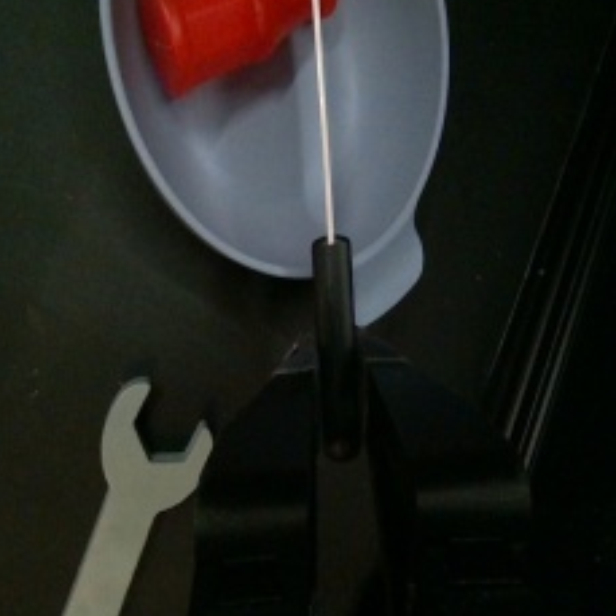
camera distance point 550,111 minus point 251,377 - 4.6 centimetres
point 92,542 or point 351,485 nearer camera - point 92,542
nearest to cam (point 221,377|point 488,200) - point 221,377
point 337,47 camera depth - 19.5 centimetres
